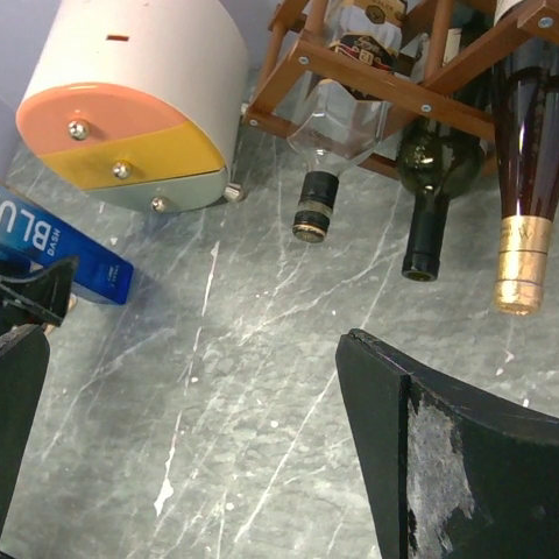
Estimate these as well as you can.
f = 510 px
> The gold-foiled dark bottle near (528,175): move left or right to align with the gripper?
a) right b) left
b)
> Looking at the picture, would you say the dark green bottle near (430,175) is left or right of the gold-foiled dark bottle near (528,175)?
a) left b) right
a)
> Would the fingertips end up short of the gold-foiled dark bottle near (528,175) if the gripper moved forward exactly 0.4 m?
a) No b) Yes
a)
